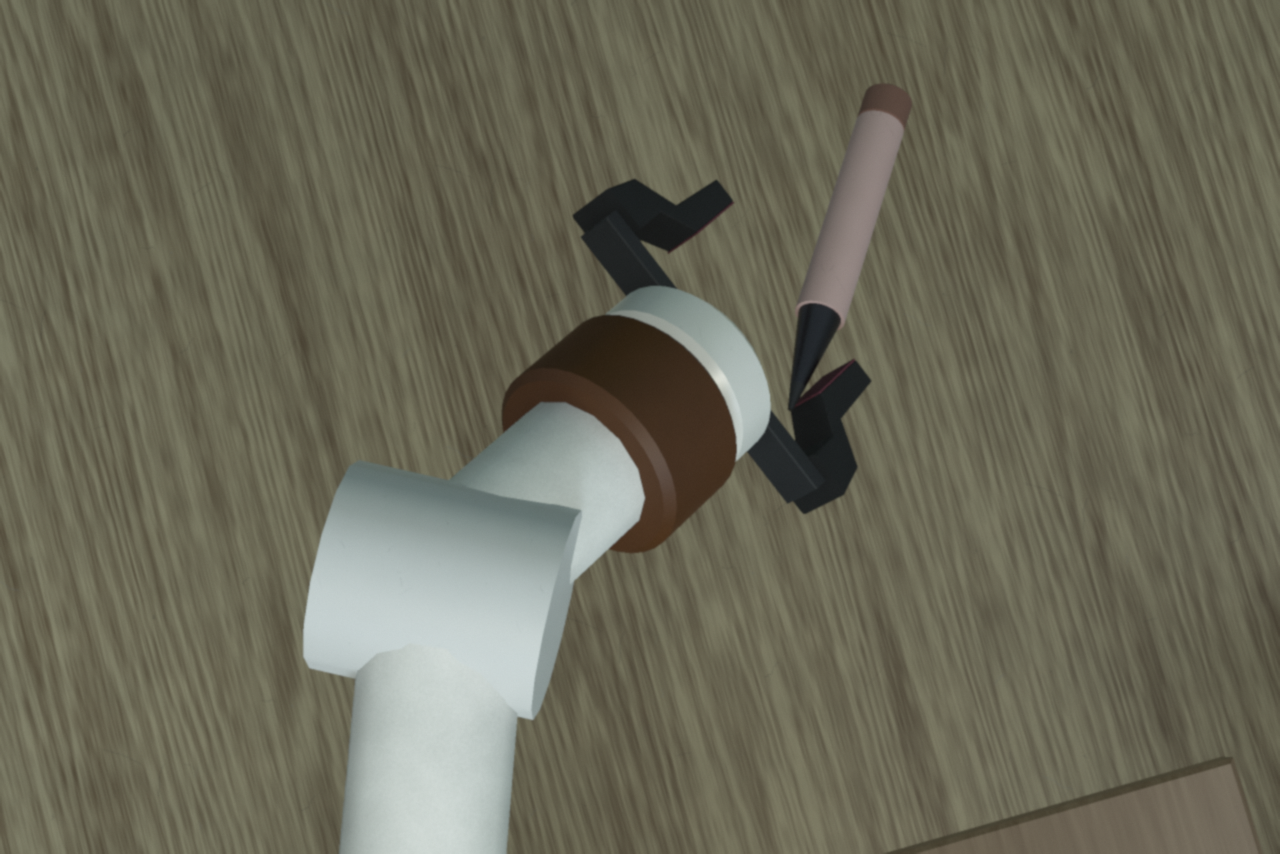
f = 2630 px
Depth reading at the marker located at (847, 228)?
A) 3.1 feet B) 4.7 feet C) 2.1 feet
A
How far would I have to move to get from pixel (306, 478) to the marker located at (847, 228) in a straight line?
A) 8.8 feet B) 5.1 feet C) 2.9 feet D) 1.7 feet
C
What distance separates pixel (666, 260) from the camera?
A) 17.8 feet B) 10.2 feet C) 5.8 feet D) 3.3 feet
C
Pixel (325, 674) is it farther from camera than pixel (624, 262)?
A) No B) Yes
B
